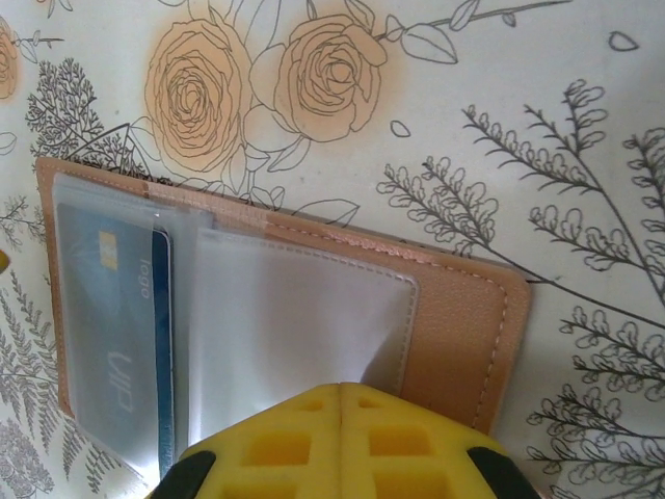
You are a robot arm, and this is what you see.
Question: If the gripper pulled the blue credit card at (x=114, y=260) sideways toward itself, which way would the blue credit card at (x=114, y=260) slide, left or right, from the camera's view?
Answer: right

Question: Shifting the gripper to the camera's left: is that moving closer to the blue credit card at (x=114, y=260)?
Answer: yes

